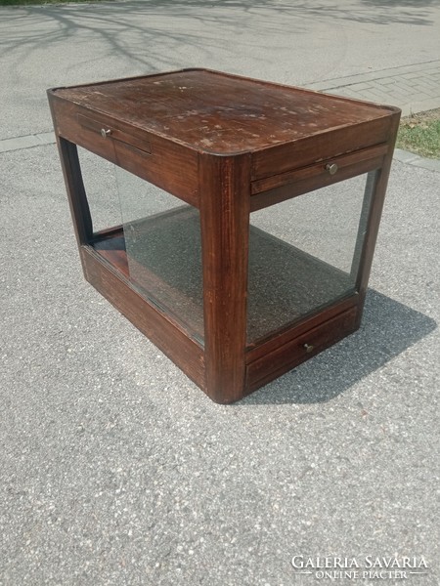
straight-line distance the glass panel at (163, 251) to the wooden tabletop at (222, 110) (meters) ... 0.41
depth of the wooden leg at (225, 272) (meters) ... 1.58
the wooden tabletop at (222, 110) depth from viewpoint (meters) ... 1.74
range to the glass panel at (163, 251) (meters) ... 1.98
the spot at pixel (253, 175)/the wooden base at (177, 302) farther from lens ... wooden base at (177, 302)
the spot at pixel (200, 395) depth (from camera) (meters) ... 1.82
